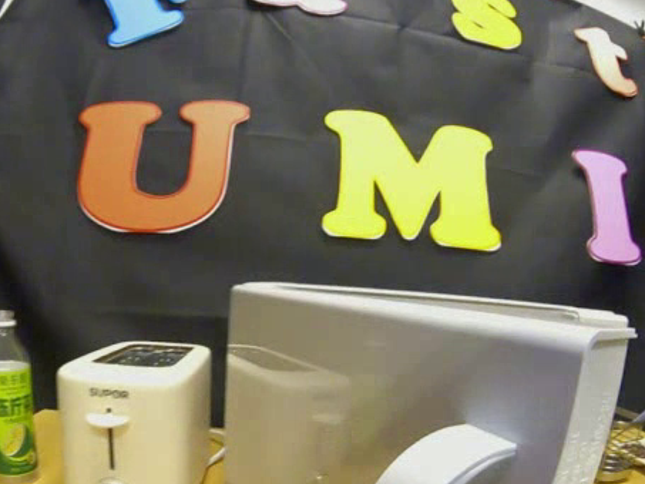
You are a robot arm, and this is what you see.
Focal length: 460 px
Measured from the camera, the closer of pixel 145,228 and pixel 620,476 is pixel 620,476.
The photo places pixel 47,264 at a depth of six hundred eighty millimetres.
In camera coordinates, pixel 121,380 has a depth of three hundred nineteen millimetres.
